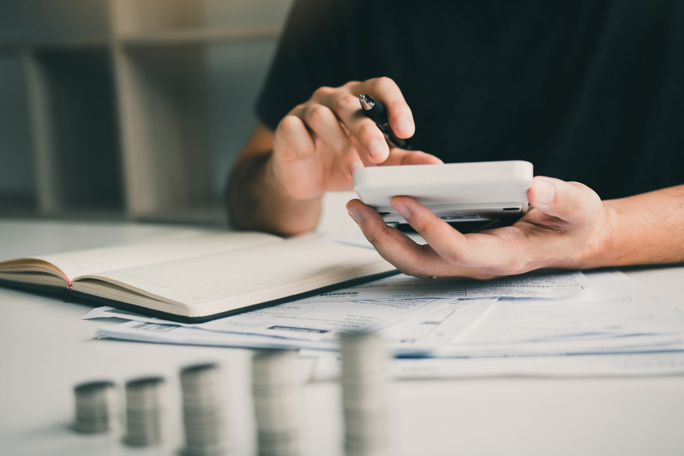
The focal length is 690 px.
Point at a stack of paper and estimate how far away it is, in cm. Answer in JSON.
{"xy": [350, 313], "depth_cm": 43.4}
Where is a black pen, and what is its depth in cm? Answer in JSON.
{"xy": [381, 120], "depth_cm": 54.0}
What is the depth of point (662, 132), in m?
0.770
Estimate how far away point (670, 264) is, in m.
0.567
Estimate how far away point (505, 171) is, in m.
0.379
